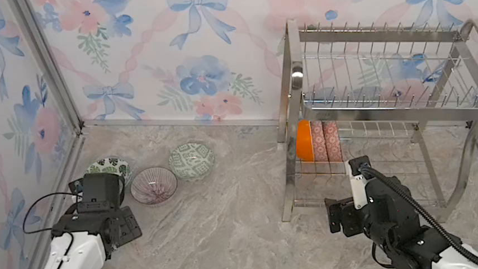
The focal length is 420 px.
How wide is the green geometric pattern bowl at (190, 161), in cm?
11.3
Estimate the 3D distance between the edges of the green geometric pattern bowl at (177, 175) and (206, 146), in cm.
10.8
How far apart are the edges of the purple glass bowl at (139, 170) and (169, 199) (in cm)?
10.5
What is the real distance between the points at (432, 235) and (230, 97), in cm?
72.7
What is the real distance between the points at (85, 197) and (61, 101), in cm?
61.3
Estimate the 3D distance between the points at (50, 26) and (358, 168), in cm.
81.8
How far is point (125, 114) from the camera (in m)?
1.24
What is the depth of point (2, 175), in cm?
90.9
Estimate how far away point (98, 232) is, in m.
0.59
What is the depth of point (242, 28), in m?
1.04
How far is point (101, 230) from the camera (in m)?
0.60
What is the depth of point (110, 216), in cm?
64.0
